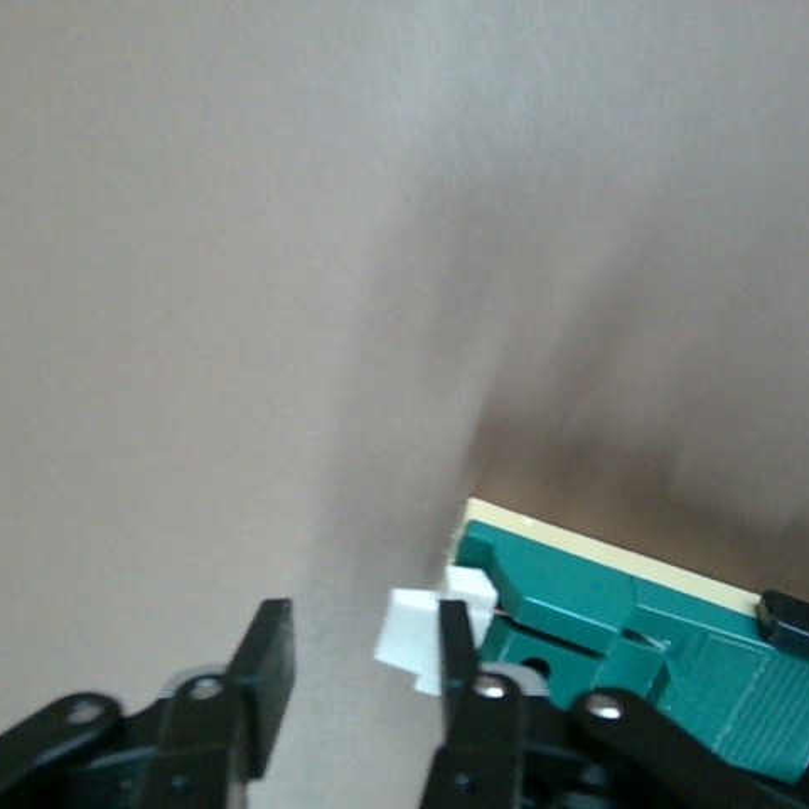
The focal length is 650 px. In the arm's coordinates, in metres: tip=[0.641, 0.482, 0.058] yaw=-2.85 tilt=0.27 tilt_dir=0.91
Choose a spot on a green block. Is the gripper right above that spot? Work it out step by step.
Green block: pixel (597, 624)
Spot straight below the gripper: (412, 534)
Gap right in the picture ≈ 0.058 m
Gap up in the picture ≈ 0.001 m
Picture right, in the arm's axes = (cos(yaw), sin(yaw)) = (cos(-2.85), sin(-2.85)) = (-0.958, -0.287)
Picture up, in the arm's axes = (-sin(yaw), cos(yaw)) = (0.287, -0.958)
Move = gap right * picture right + gap up * picture up = 0.058 * (-0.958, -0.287) + 0.001 * (0.287, -0.958) = (-0.055, -0.018) m
Target = tip + move = (0.641, 0.482) + (-0.055, -0.018) = (0.586, 0.464) m
Distance to move = sqrt((-0.055)^2 + (-0.018)^2) = 0.058 m
Lined up (within 0.02 m)? 0.058 >= 0.02, so no
